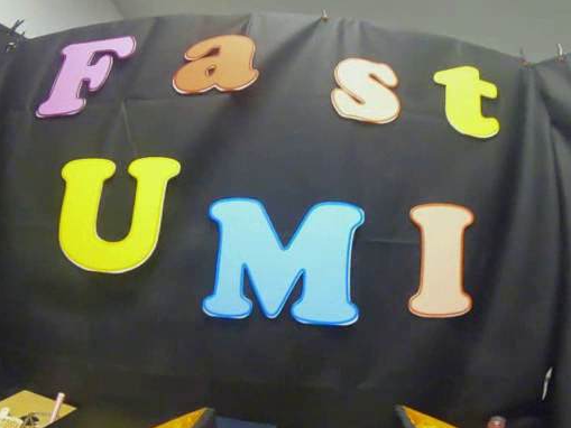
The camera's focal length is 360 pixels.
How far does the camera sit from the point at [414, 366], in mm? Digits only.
744
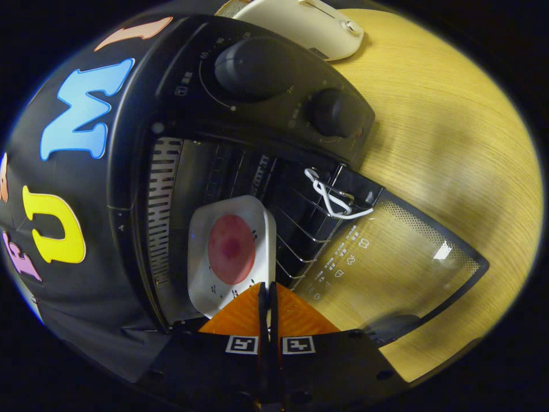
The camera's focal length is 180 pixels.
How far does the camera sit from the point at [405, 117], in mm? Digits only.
126
